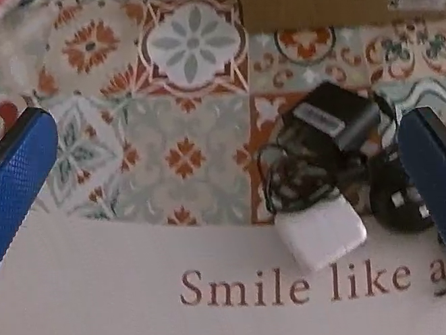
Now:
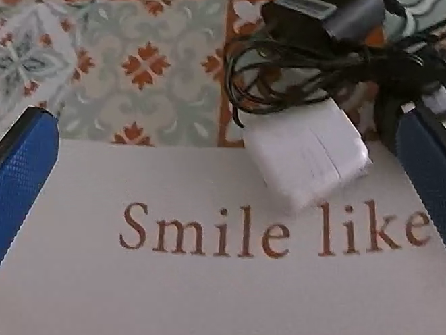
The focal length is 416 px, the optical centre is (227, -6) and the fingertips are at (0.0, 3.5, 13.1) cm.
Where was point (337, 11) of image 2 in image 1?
[345, 128]
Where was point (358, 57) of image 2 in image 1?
[360, 164]
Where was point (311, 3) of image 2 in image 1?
[324, 119]
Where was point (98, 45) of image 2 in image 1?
[141, 139]
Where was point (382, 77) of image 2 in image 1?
[377, 173]
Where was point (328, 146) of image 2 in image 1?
[338, 230]
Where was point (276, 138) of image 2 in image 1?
[300, 226]
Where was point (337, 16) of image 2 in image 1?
[345, 132]
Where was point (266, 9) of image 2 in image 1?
[284, 115]
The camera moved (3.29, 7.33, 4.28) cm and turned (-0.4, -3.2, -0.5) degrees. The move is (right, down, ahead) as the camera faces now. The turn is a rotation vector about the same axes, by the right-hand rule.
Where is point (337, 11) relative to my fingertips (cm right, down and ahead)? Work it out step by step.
In image 1: (345, 128)
Lens distortion: too large to triangulate
Depth: about 19.3 cm
Right of the camera = (x - centre x) * depth / focal length = (337 - 227) * 19.3 / 416 = 5.1 cm
Down from the camera = (y - centre y) * depth / focal length = (11 - (-6)) * 19.3 / 416 = 0.8 cm
From the fingertips = (right, down, depth) - fingertips = (5.1, 0.8, 19.3) - (0.0, 3.5, 13.1) = (5.1, -2.7, 6.2) cm
Is that point where the fingertips would close? no
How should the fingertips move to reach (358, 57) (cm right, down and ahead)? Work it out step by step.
In image 1: (360, 164)
Lens distortion: too large to triangulate
Depth: about 18.0 cm
Right of the camera: about 5.9 cm
Down from the camera: about 2.9 cm
From the fingertips = (right, down, depth) - fingertips = (5.9, 2.9, 18.0) - (0.0, 3.5, 13.1) = (5.9, -0.6, 4.9) cm
Is that point where the fingertips would close? no
